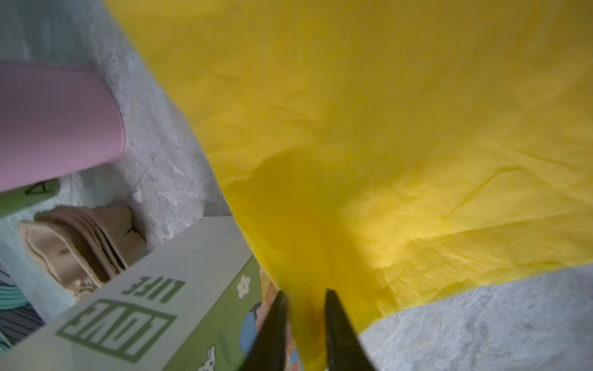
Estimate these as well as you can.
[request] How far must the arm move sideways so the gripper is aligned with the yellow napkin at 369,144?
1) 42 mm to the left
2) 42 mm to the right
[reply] 2)
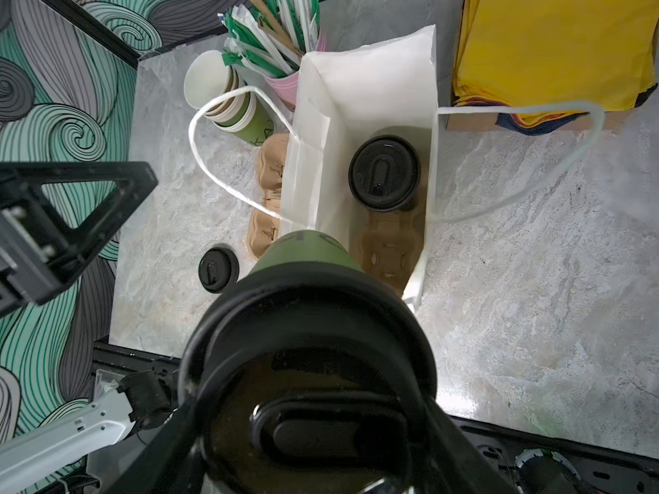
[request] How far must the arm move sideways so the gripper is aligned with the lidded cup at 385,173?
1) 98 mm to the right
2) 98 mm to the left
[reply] 1)
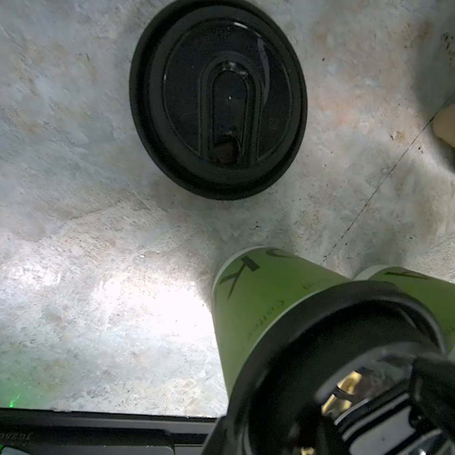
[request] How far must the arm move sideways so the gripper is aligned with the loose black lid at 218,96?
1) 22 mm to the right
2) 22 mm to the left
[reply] 2)
